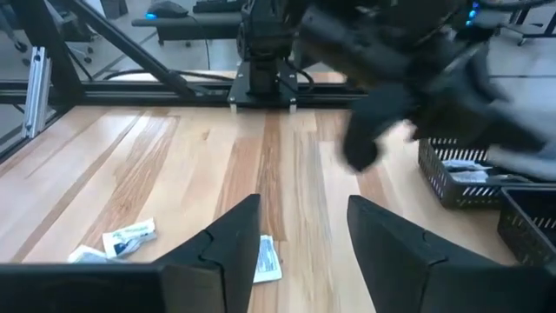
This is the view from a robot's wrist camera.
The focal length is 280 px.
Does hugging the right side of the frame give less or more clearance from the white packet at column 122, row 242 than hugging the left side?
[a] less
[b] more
b
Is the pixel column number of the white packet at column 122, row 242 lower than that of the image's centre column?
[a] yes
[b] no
a
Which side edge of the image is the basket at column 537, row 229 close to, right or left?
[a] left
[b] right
b
